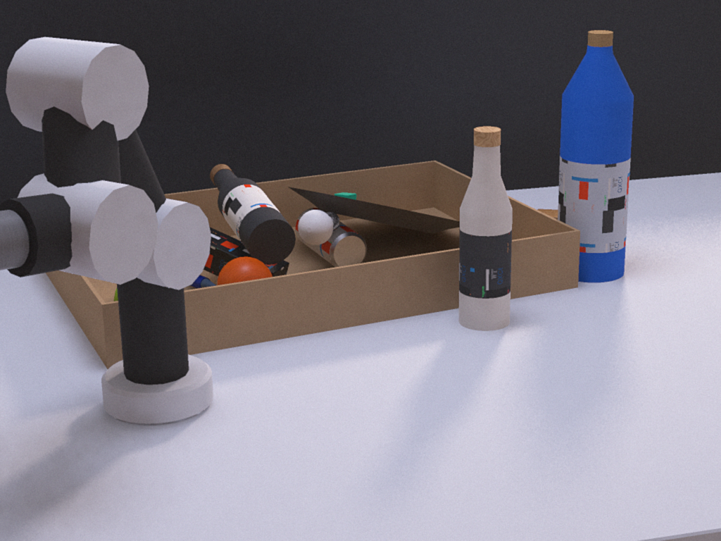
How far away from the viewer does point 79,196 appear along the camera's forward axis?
42.51 inches

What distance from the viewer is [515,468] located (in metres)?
1.179

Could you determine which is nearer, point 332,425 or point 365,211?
point 332,425

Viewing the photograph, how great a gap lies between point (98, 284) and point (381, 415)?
0.535 meters

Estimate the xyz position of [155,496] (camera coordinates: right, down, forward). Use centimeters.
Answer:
(-18.1, 19.9, 113.8)

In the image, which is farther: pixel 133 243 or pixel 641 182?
pixel 641 182

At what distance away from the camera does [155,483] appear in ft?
3.811

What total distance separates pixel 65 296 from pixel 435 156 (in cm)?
83.3

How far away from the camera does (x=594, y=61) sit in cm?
158.4

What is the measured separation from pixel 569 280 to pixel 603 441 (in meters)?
0.426

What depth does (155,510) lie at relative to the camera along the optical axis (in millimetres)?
1116

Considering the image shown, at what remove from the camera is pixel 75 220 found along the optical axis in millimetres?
1068

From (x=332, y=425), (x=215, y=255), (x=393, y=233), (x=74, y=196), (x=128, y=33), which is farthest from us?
(x=128, y=33)

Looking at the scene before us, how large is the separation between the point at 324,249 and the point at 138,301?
1.566ft

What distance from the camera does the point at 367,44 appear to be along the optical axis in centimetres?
213.6

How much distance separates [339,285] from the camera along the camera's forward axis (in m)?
1.494

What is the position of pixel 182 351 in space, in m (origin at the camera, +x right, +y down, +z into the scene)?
(-0.178, 0.080, 1.290)
